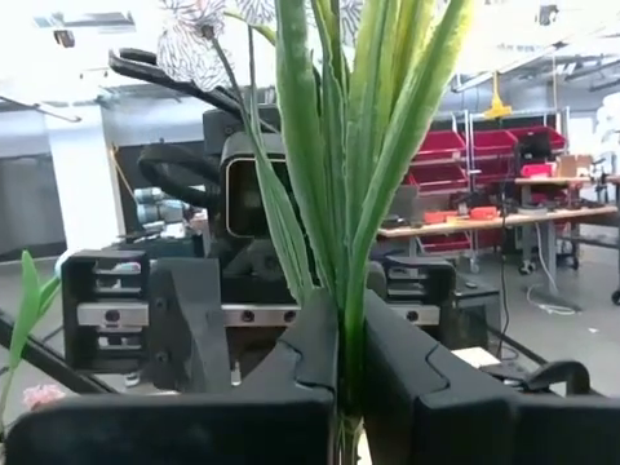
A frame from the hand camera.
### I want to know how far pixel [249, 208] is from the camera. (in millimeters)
204

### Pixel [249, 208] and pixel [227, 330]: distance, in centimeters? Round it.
6

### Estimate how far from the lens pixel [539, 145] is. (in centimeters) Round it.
377

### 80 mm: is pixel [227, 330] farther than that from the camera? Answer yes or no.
Yes.

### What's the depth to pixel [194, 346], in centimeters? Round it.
16

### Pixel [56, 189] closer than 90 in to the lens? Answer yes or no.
No.

